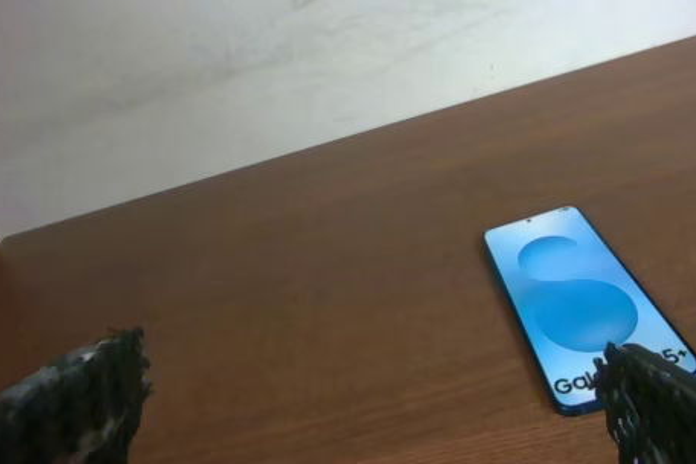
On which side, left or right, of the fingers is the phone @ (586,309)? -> right
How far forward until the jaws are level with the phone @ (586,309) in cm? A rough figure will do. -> 16 centimetres
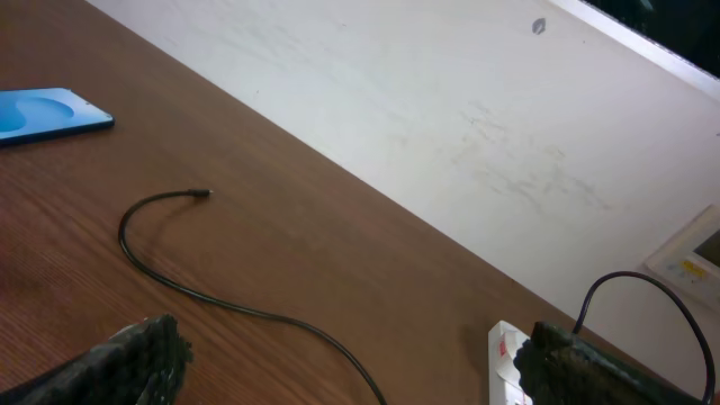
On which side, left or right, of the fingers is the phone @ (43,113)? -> left
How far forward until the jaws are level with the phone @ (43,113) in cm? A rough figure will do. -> 29 centimetres
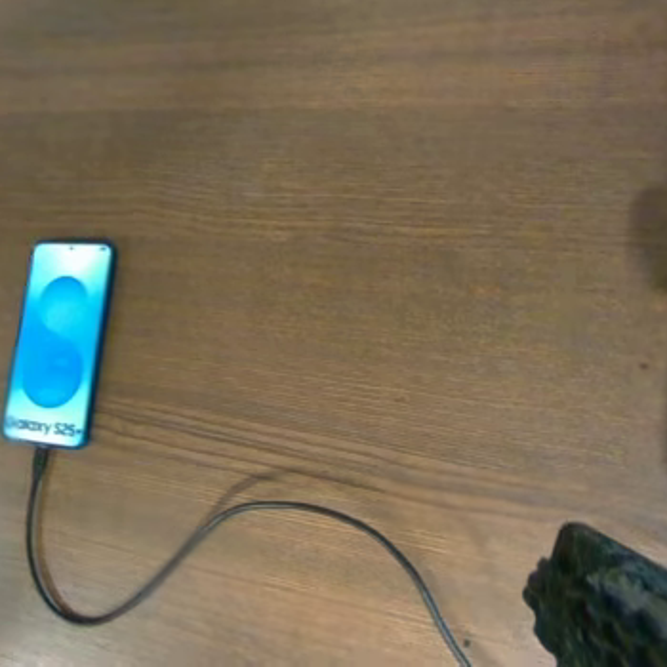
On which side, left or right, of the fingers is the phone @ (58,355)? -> left
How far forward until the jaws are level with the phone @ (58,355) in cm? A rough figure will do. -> 35 centimetres
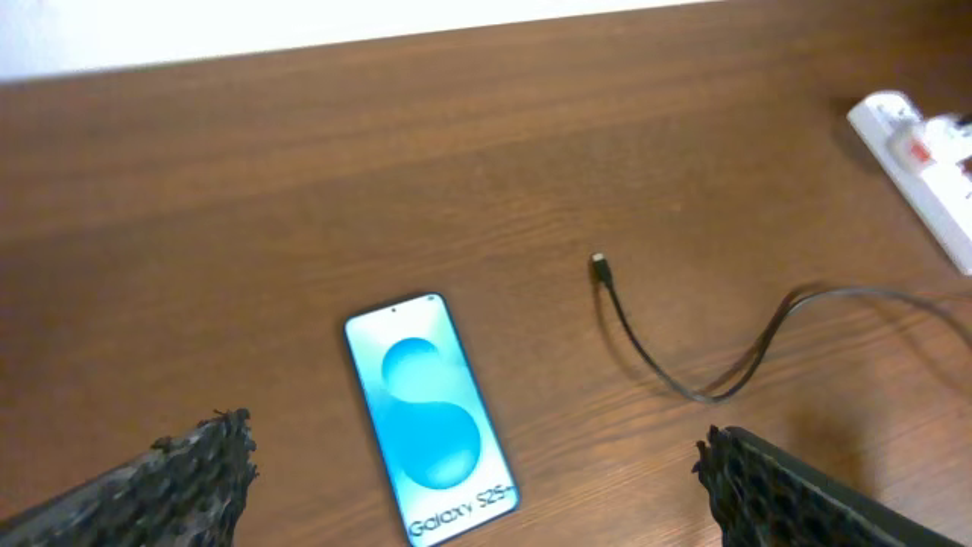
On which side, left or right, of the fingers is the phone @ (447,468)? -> left
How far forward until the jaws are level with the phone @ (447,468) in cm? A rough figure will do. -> 16 centimetres
